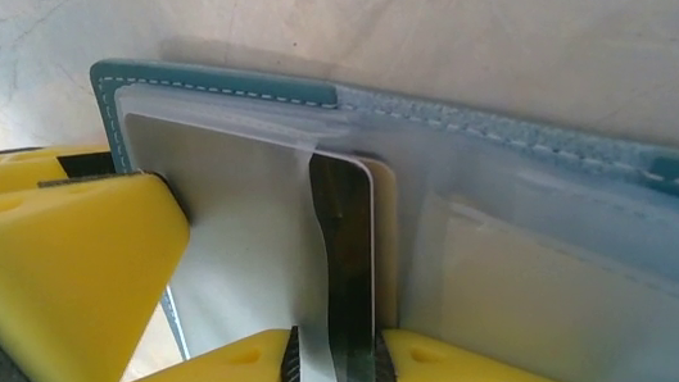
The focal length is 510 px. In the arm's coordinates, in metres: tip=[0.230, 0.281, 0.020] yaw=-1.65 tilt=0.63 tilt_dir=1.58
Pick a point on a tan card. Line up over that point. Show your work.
Tan card: at (386, 227)
Where the gripper would land: (342, 347)
Offset right in the image: about 0.006 m
Offset up in the image: about 0.029 m
Image right, in the arm's axes = (cos(yaw), sin(yaw)) = (cos(-1.65), sin(-1.65)) = (-0.079, -0.997)
Image up, in the arm's axes = (-sin(yaw), cos(yaw)) = (0.997, -0.079)
Move = offset right * image right + offset up * image up = 0.006 * (-0.079, -0.997) + 0.029 * (0.997, -0.079) = (0.028, -0.008) m
Goal = tip + move = (0.230, 0.281) + (0.028, -0.008) = (0.258, 0.273) m
Distance to move = sqrt(0.028^2 + (-0.008)^2) = 0.029 m
Lined up before moving (within 0.02 m)? 0.029 >= 0.02, so no
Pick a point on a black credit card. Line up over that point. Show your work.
Black credit card: at (353, 240)
Where the gripper would land: (342, 347)
Offset right in the image: about 0.001 m
Offset up in the image: about 0.025 m
Image right, in the arm's axes = (cos(yaw), sin(yaw)) = (cos(-1.65), sin(-1.65)) = (-0.079, -0.997)
Image up, in the arm's axes = (-sin(yaw), cos(yaw)) = (0.997, -0.079)
Move = offset right * image right + offset up * image up = 0.001 * (-0.079, -0.997) + 0.025 * (0.997, -0.079) = (0.025, -0.003) m
Goal = tip + move = (0.230, 0.281) + (0.025, -0.003) = (0.255, 0.278) m
Distance to move = sqrt(0.025^2 + (-0.003)^2) = 0.025 m
Lined up before moving (within 0.02 m)? 0.025 >= 0.02, so no
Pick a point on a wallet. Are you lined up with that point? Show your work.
Wallet: at (565, 278)
Where the gripper would land: (342, 347)
Offset right in the image: about 0.032 m
Offset up in the image: about 0.031 m
Image right, in the arm's axes = (cos(yaw), sin(yaw)) = (cos(-1.65), sin(-1.65)) = (-0.079, -0.997)
Image up, in the arm's axes = (-sin(yaw), cos(yaw)) = (0.997, -0.079)
Move = offset right * image right + offset up * image up = 0.032 * (-0.079, -0.997) + 0.031 * (0.997, -0.079) = (0.028, -0.034) m
Goal = tip + move = (0.230, 0.281) + (0.028, -0.034) = (0.258, 0.247) m
Distance to move = sqrt(0.028^2 + (-0.034)^2) = 0.044 m
Lined up (within 0.02 m)? 0.044 >= 0.02, so no
